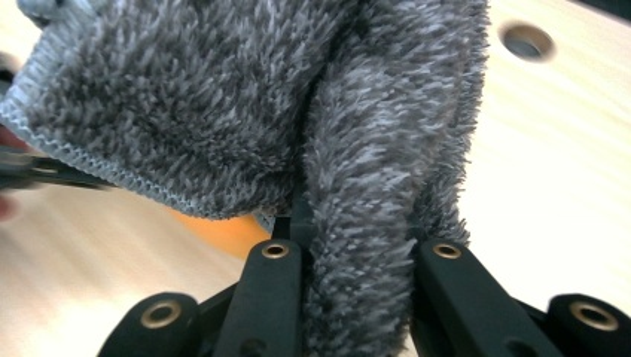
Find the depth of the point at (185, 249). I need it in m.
0.217 m
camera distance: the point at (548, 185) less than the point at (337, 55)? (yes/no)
no
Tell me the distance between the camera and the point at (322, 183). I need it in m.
0.080 m
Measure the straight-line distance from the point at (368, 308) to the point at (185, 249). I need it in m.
0.178 m
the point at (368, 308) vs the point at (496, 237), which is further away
the point at (496, 237)
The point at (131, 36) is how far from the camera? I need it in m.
0.064 m
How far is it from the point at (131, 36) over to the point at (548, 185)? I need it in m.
0.280 m
